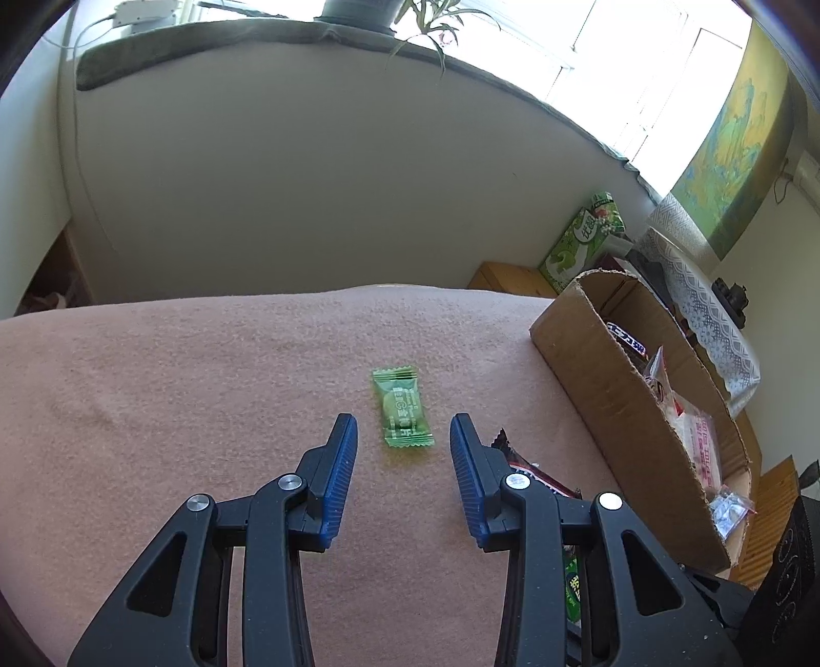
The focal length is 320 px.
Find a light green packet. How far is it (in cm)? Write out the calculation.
Pixel: (405, 425)
Edge pixels: (381, 411), (421, 404)
Span in pixels = sqrt((421 - 381)^2 + (411 - 404)^2) = 41 px
Real span ≈ 2.1 cm
Depth = focal length * real span / span in pixels = 320 * 2.1 / 41 = 16.4 cm
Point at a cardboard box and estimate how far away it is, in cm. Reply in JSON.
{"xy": [647, 459], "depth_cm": 14.5}
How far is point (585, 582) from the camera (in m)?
0.050
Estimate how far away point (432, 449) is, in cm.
15.4
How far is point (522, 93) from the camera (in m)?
0.425
